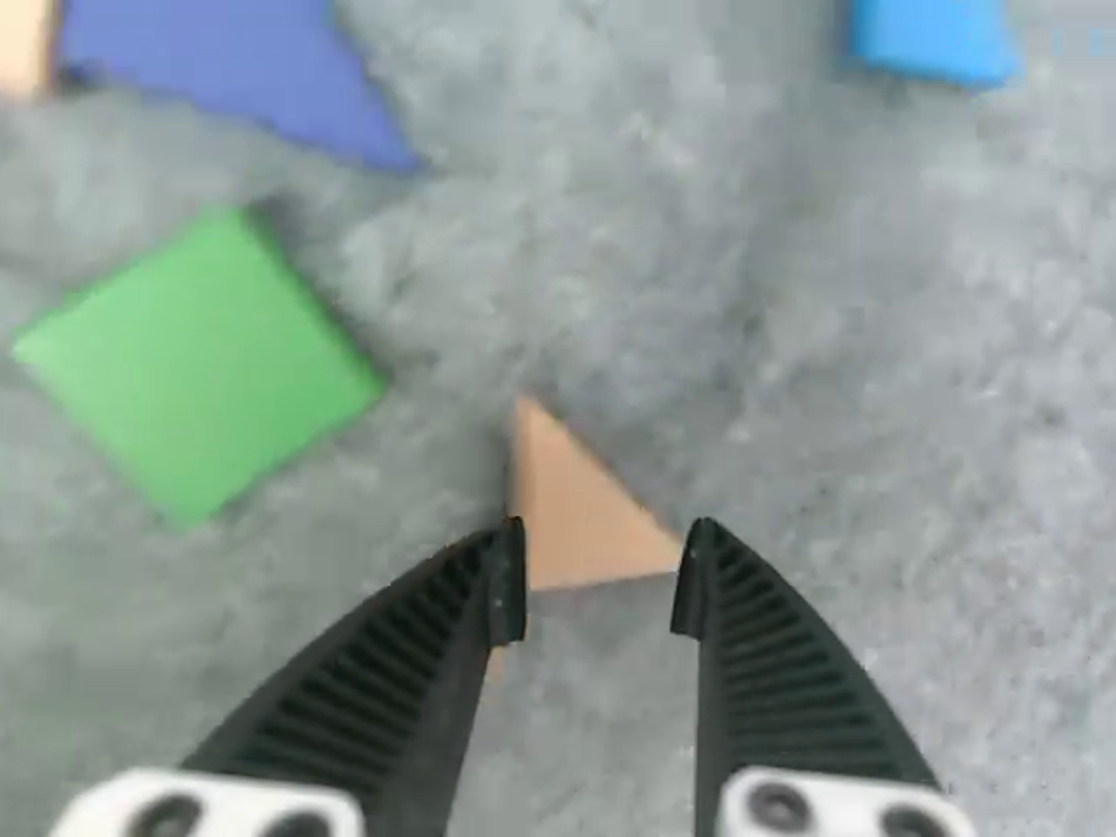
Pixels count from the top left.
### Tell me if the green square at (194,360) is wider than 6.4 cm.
no

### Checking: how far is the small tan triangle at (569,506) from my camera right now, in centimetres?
approx. 13.9 cm

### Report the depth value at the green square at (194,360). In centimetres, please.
approx. 11.6 cm

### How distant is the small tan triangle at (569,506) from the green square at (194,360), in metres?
approx. 0.065 m

